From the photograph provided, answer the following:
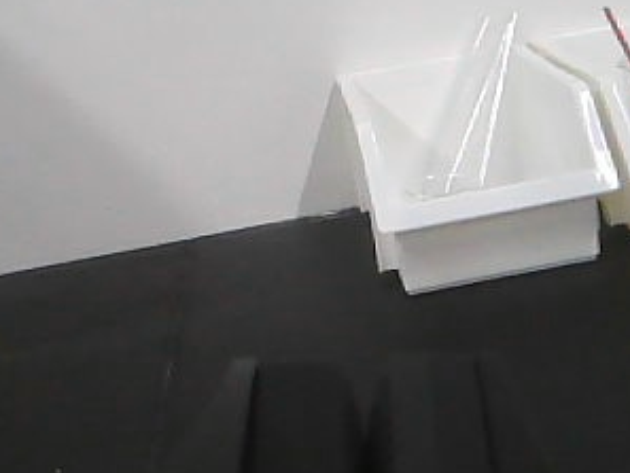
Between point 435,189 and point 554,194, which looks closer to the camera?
point 554,194

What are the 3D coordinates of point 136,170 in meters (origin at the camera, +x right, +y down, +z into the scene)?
(-0.144, -0.054, 0.861)

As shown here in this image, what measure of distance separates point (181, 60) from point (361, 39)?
0.145m

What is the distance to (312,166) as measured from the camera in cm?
87.0

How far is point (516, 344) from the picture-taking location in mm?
593

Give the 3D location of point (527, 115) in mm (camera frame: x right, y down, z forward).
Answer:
(159, -91, 778)

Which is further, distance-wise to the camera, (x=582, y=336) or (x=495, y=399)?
(x=582, y=336)

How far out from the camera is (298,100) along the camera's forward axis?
851 mm

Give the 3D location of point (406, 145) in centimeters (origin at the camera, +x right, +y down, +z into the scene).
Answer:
(7.5, -7.5, 85.1)

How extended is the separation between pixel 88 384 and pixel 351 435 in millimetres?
572

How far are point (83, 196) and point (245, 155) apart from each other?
0.440ft

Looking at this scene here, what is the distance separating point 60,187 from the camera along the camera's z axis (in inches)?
33.94

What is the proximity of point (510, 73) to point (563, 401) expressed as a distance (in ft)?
1.184

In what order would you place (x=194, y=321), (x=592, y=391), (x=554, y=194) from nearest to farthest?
1. (x=592, y=391)
2. (x=554, y=194)
3. (x=194, y=321)

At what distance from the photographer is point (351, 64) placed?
844 mm

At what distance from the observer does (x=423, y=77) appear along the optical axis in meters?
0.843

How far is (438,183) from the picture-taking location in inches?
32.87

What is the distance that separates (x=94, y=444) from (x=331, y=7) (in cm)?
40.6

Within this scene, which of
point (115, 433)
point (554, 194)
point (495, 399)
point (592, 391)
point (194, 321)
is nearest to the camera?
point (495, 399)

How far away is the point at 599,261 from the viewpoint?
67.6 cm

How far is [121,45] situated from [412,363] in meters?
0.756

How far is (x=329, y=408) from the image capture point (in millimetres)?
105

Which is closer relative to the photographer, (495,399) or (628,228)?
(495,399)
